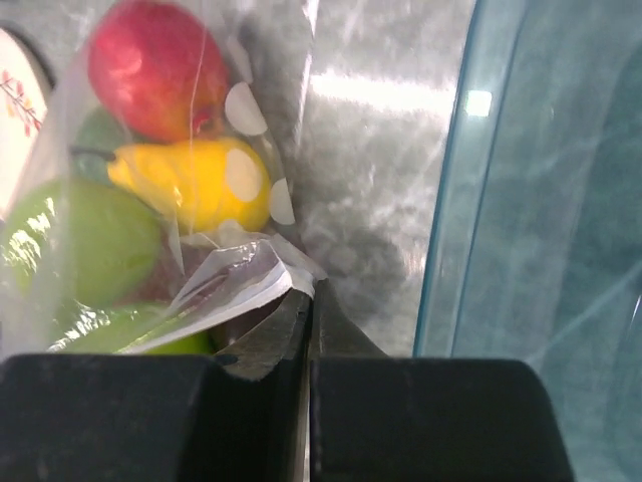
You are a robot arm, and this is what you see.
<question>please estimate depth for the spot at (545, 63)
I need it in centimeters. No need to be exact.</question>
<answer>17 cm</answer>
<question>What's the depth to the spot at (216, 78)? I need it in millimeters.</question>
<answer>231 mm</answer>
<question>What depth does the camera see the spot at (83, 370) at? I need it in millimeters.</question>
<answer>34 mm</answer>
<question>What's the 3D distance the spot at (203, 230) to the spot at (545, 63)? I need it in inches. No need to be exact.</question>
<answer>7 in</answer>
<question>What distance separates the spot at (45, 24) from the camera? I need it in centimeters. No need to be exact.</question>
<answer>35 cm</answer>
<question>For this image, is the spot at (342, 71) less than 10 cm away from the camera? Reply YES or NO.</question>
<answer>NO</answer>
